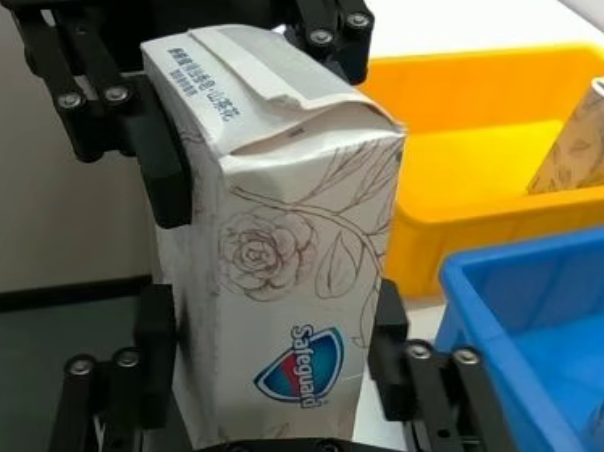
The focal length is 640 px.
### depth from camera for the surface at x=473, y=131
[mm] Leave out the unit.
542

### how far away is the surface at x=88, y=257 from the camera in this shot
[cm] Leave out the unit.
116.8

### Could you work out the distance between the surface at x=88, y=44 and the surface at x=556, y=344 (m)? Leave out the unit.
0.326

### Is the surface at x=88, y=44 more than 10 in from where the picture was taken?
No.

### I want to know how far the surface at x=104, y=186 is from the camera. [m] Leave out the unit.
1.066

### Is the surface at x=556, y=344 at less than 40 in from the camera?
Yes.

